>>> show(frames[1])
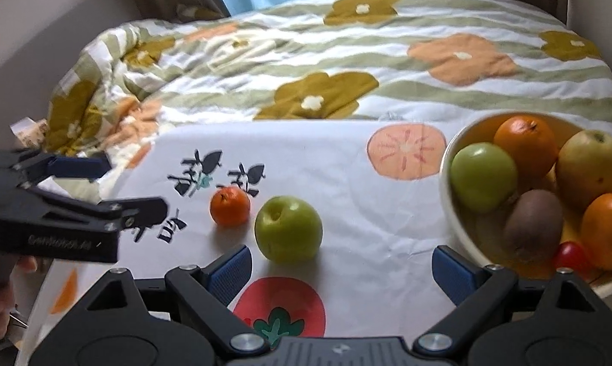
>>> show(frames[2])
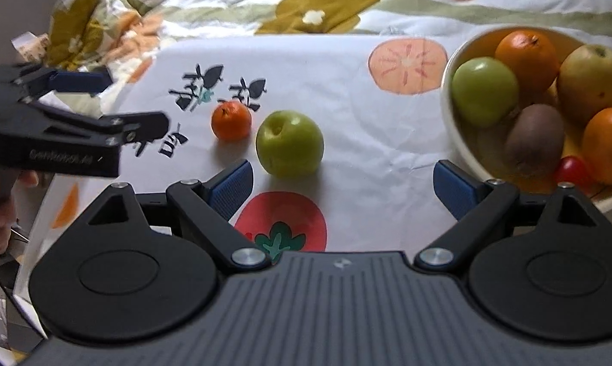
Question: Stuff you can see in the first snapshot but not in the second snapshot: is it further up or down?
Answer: up

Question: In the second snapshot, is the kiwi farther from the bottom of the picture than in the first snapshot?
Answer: yes

